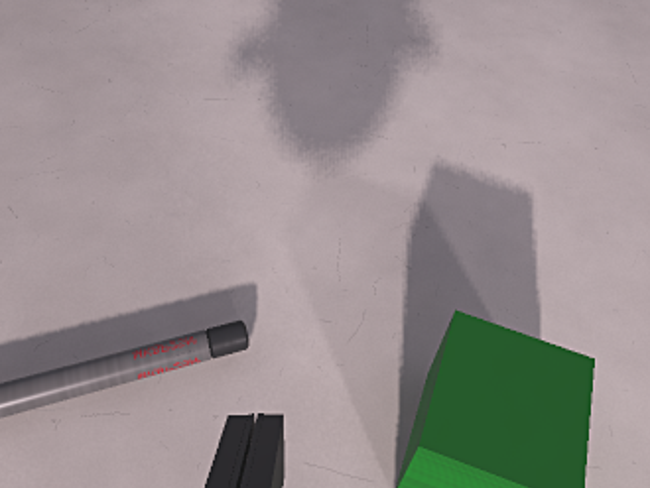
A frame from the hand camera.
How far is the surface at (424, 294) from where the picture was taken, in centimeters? Roughly 25.0 centimeters.
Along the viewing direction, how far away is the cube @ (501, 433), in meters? 0.174 meters or so.
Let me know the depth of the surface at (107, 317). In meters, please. 0.235 meters from the camera.
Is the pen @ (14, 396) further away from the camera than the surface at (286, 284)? No.
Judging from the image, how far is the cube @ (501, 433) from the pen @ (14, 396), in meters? Straight line: 0.144 meters.
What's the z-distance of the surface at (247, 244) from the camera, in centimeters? The surface at (247, 244) sits about 25.8 centimeters away.
